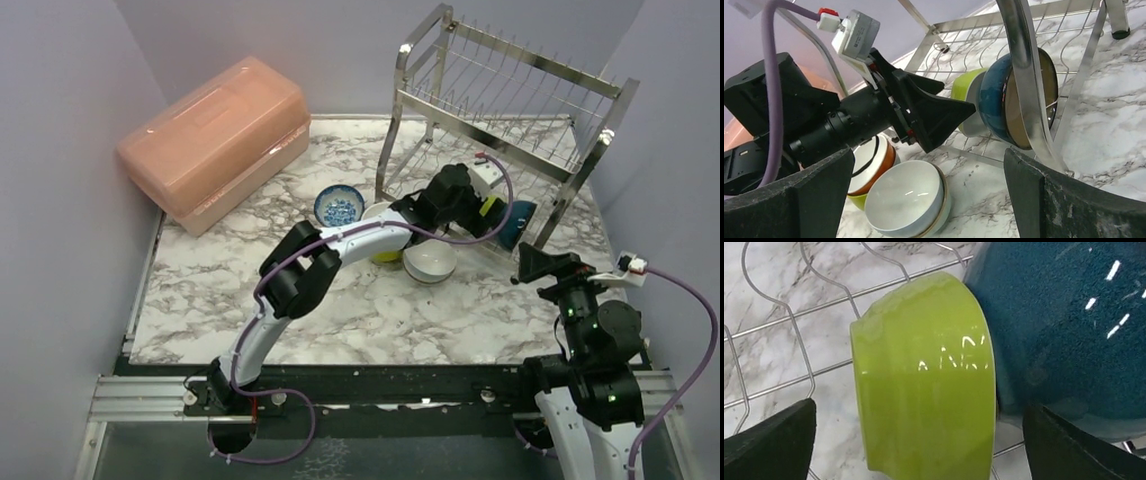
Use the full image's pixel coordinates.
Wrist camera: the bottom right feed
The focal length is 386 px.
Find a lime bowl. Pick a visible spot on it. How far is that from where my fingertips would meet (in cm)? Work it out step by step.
Where the fingertips would meet: pixel (918, 410), depth ≈ 14.9 cm
Lime bowl: pixel (923, 387), depth ≈ 14.1 cm
Forward = object depth - fingertip depth = 14.1 - 14.9 = -0.8 cm
Right of the fingertips ≈ 0.2 cm
Down from the fingertips ≈ -1.0 cm
Total distance = sqrt(forward^2 + right^2 + down^2) = sqrt((-0.8)^2 + 0.2^2 + (-1.0)^2) = 1.3 cm
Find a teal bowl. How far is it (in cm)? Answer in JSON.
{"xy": [1090, 308], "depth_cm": 13.2}
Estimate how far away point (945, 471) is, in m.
0.156
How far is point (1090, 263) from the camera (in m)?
0.133
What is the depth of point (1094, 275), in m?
0.132
